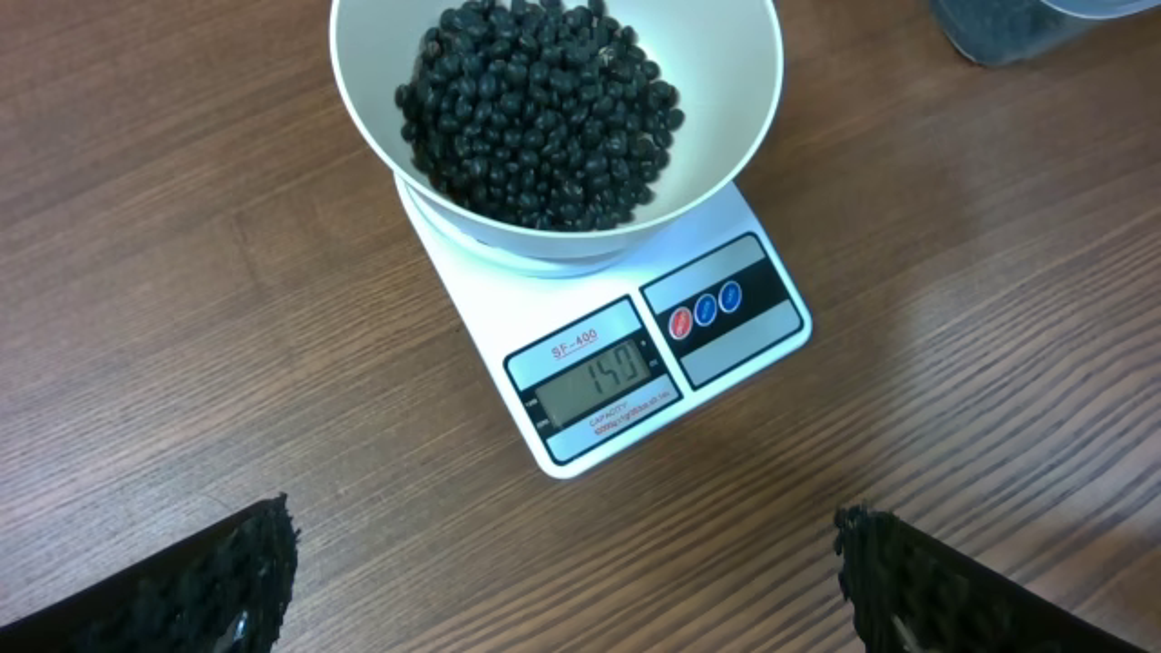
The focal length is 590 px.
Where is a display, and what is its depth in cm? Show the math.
Pixel: (614, 370)
Edge pixels: (544, 410), (641, 357)
Size in pixels = √((641 − 544)² + (410 − 357)²) = 111 px
Physical size ≈ 5.1 cm
Depth = focal length × physical size ÷ size in pixels = 590 × 5.1 ÷ 111 = 27.1 cm
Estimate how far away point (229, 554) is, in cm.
7.8
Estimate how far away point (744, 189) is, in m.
0.325
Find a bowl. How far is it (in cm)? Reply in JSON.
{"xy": [712, 42], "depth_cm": 26.2}
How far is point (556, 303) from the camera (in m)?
0.274
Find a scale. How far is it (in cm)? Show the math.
Pixel: (619, 336)
Edge pixels: (472, 334), (739, 192)
Size in pixels = √((739 − 472)² + (334 − 192)²) = 302 px
Physical size ≈ 15.0 cm
Depth = focal length × physical size ÷ size in pixels = 590 × 15.0 ÷ 302 = 29.3 cm
